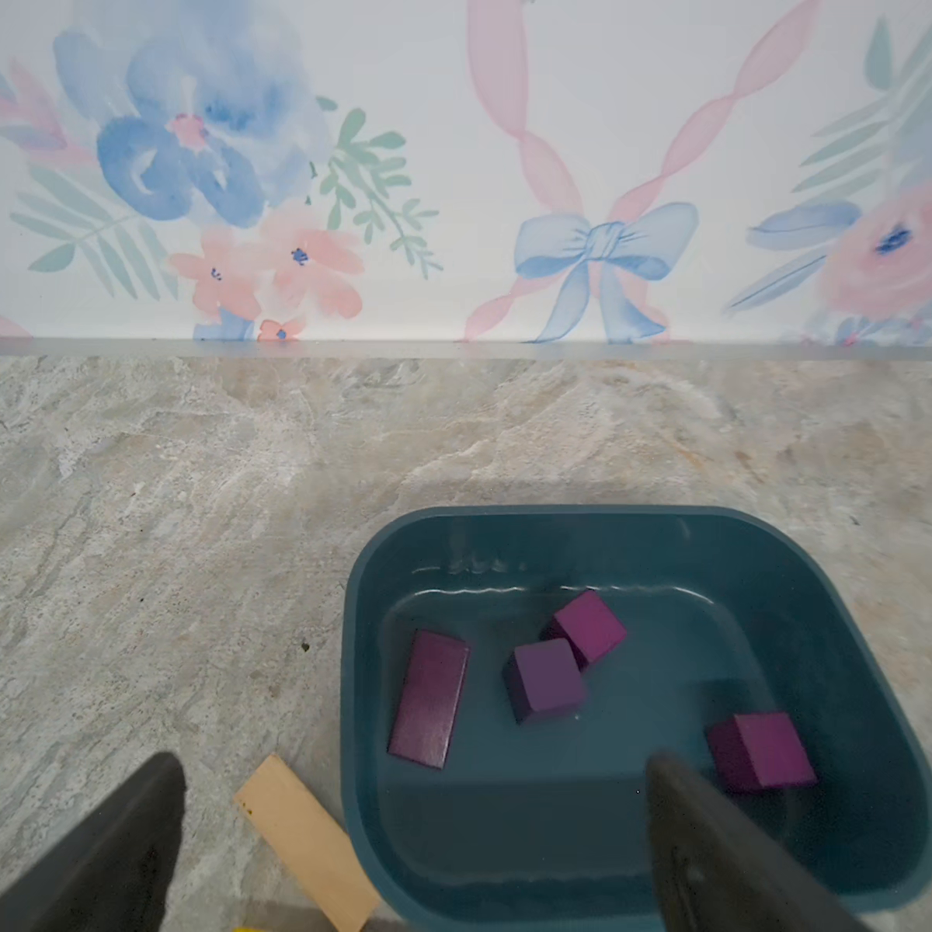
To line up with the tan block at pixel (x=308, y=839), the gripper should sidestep left.
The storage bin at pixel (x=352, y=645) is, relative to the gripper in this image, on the left.
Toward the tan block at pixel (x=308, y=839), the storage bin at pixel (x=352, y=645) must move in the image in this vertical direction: down.
